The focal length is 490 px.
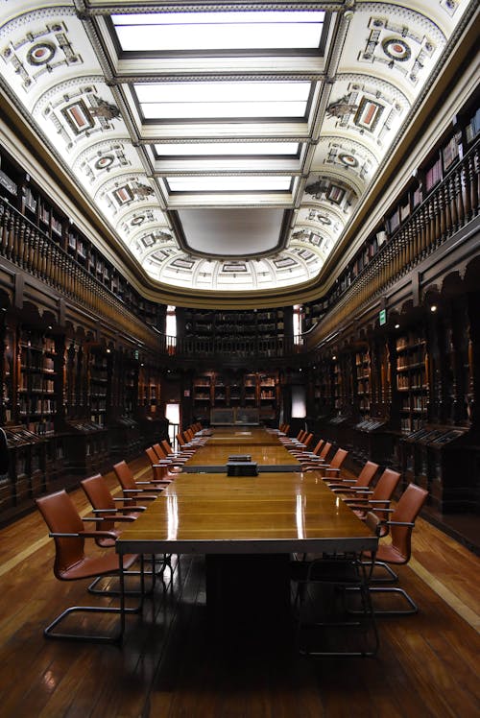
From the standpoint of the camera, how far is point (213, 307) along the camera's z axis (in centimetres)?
1917

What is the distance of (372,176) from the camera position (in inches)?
401

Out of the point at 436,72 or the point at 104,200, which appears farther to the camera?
the point at 104,200

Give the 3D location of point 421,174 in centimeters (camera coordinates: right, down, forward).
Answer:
(297, -301, 794)

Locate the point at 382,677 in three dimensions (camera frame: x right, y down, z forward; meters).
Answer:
(0.67, 1.50, 2.29)

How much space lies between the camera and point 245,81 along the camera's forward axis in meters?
7.55

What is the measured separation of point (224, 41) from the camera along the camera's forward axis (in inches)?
281

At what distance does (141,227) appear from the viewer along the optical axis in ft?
47.2

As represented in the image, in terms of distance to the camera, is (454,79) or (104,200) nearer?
(454,79)

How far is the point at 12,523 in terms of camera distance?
18.6 ft

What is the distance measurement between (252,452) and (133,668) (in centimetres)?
409

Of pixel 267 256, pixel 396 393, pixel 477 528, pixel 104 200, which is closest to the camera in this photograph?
pixel 477 528

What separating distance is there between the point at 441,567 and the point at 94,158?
9571 mm

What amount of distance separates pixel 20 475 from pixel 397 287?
5.75 m

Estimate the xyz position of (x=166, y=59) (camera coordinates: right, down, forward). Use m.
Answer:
(-1.10, -4.50, 7.33)

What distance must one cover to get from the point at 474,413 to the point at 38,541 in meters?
4.96

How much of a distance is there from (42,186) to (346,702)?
8.73 m

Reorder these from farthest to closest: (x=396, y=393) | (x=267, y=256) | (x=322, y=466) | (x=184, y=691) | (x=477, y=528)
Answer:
(x=267, y=256) → (x=396, y=393) → (x=322, y=466) → (x=477, y=528) → (x=184, y=691)

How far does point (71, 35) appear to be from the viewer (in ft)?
22.6

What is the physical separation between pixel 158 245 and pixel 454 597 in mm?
14645

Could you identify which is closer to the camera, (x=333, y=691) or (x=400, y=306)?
(x=333, y=691)

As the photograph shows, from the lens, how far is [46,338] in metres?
8.47

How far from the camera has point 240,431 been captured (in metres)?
11.5
